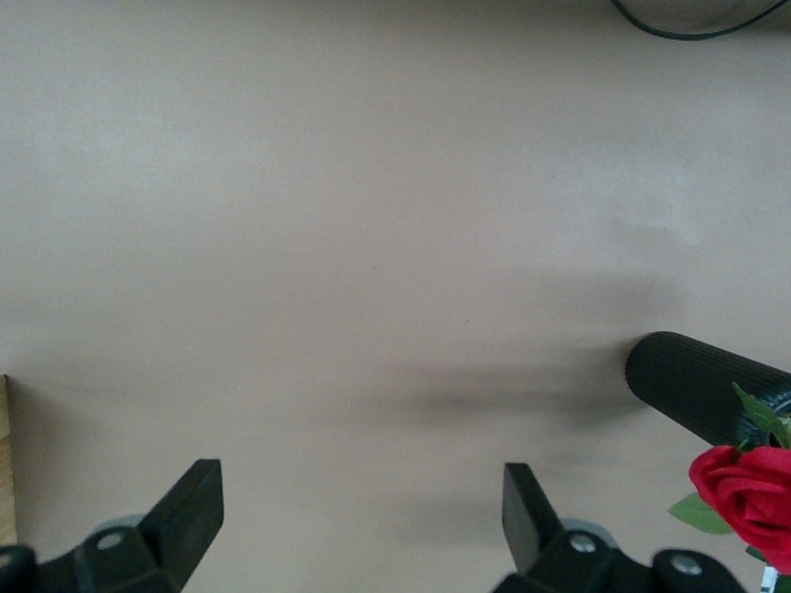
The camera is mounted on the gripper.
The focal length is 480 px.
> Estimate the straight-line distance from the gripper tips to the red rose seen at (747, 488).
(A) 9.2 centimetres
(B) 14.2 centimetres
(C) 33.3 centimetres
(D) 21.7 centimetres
(D) 21.7 centimetres
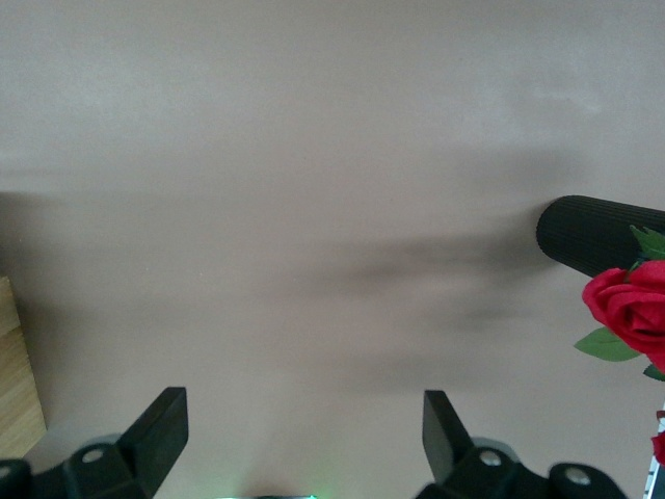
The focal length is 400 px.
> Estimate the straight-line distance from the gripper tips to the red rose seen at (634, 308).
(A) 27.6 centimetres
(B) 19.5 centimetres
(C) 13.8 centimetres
(B) 19.5 centimetres
